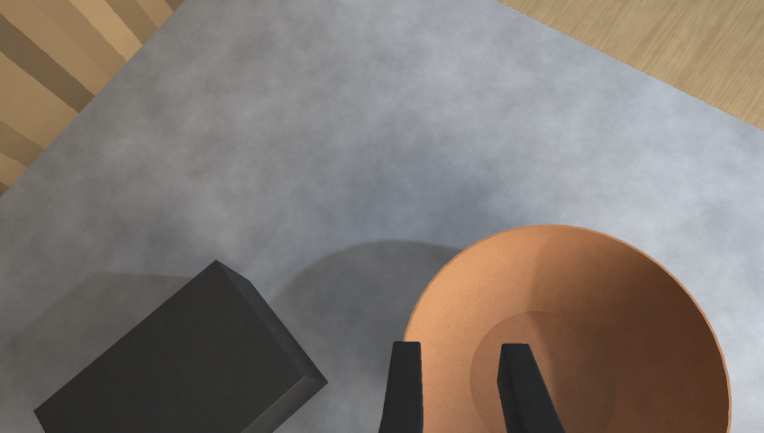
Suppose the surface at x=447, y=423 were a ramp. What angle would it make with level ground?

46 deg

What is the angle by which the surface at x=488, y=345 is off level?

0 deg

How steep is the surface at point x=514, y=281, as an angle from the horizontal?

44 deg

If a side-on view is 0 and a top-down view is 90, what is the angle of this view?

69 deg

